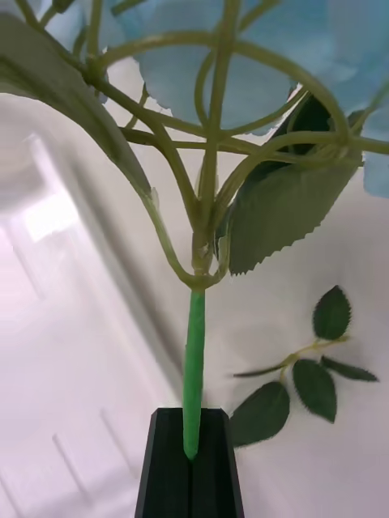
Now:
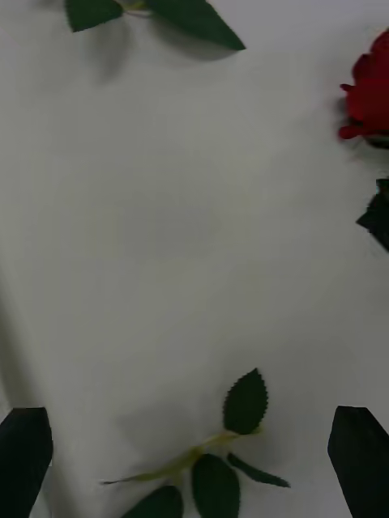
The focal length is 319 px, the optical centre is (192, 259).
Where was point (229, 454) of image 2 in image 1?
[322, 357]
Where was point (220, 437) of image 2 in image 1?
[313, 345]
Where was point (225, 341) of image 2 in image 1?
[308, 268]
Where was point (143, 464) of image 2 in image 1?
[253, 367]
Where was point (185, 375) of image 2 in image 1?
[278, 298]
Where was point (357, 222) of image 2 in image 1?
out of view
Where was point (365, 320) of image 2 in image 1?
out of view
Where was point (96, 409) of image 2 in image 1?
[212, 328]
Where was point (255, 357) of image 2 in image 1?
[336, 279]
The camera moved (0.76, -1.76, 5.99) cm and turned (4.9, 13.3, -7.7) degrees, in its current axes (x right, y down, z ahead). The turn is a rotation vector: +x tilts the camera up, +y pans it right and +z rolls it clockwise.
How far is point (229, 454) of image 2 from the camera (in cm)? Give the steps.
Match in image 1: (322, 357)
Lens distortion: small
Corrected for the turn = (322, 357) rotated by (-4.9, -13.3, 7.7) degrees = (229, 392)
Parallax in y = 392 - 454 = -62 px
Pixels from centre = 392 - 259 = 133 px
Depth = (focal length * move down - pixels from centre * move ahead) / parallax = (319 * (-1.76) - 133 * 5.99) / (-62) = (-561.44 - 796.67) / (-62) = -1358.11 / (-62) = 21.9 cm
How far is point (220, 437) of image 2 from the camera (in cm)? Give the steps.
Match in image 1: (313, 345)
Lens distortion: small
Corrected for the turn = (313, 345) rotated by (-4.9, -13.3, 7.7) degrees = (222, 380)
Parallax in y = 380 - 437 = -57 px
Pixels from centre = 380 - 259 = 121 px
Depth = (focal length * move down - pixels from centre * move ahead) / parallax = (319 * (-1.76) - 121 * 5.99) / (-57) = (-561.44 - 724.79) / (-57) = -1286.23 / (-57) = 22.6 cm
